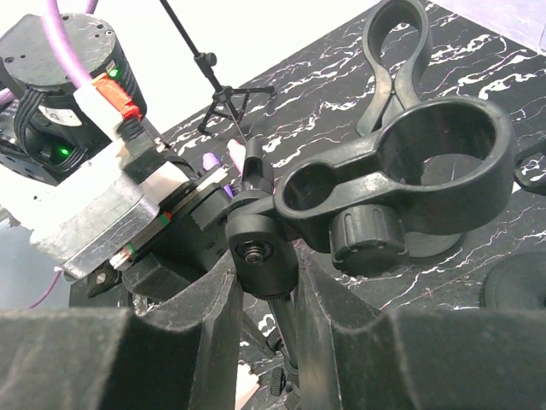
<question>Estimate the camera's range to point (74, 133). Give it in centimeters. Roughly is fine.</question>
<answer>19 cm.</answer>
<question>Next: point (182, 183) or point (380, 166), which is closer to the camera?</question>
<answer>Point (380, 166).</answer>
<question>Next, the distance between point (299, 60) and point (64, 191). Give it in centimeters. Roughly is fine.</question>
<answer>70 cm.</answer>
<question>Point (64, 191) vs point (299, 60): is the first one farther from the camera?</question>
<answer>No.</answer>
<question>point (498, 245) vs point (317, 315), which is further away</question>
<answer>Point (498, 245).</answer>
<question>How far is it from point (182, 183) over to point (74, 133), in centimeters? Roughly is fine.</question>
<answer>7 cm.</answer>
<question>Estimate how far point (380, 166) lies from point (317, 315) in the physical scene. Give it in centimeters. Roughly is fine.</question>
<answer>4 cm.</answer>
